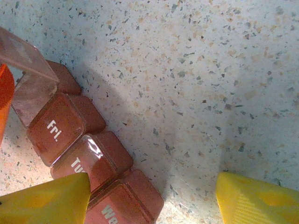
[request] In the direction the gripper is pointing, how far off is the translucent end lid located at [25, 53]?
[A] 27 centimetres
[B] 3 centimetres
[C] 7 centimetres
[D] 13 centimetres
[reply] [B] 3 centimetres
[request] Up-down offset from the TCP line to the translucent end lid located at [25, 53], per the wrist camera?
[A] 6 centimetres down
[B] 6 centimetres up
[reply] [B] 6 centimetres up
[request] Left/right offset of the translucent end lid located at [25, 53] with respect to the end effector?
[A] 7 centimetres right
[B] 7 centimetres left
[reply] [B] 7 centimetres left
